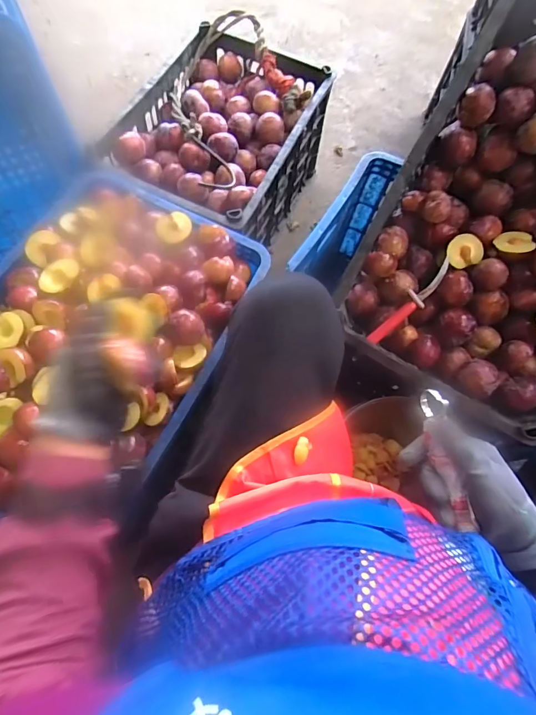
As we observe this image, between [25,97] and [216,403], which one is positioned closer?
[216,403]

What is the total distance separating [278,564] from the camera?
10.85 inches

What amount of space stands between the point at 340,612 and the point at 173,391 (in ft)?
1.279

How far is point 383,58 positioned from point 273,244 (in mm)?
779

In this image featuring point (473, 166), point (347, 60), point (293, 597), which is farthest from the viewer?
point (347, 60)

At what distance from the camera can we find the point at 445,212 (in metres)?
0.598

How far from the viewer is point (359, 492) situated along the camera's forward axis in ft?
1.444

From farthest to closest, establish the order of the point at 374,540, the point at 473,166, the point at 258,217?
the point at 258,217, the point at 473,166, the point at 374,540

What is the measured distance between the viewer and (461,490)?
384 millimetres

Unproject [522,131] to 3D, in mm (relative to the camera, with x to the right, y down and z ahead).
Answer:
(341, -302, 548)

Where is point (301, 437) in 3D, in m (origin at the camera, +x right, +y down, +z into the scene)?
(0.038, 0.092, 0.469)

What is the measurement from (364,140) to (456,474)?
3.807 feet

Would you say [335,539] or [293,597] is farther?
[335,539]

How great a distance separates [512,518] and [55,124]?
0.852 m

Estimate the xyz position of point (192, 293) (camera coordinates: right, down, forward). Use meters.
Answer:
(-0.117, -0.098, 0.630)

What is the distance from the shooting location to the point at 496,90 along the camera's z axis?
56.6 centimetres

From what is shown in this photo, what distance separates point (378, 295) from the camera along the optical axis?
0.656 meters

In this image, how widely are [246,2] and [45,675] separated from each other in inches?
69.84

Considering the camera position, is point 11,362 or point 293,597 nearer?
point 293,597

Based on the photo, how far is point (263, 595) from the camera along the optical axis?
25.9 centimetres

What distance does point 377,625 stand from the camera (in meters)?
0.219

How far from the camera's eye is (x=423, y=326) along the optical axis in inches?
25.51

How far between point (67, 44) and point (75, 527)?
5.001ft
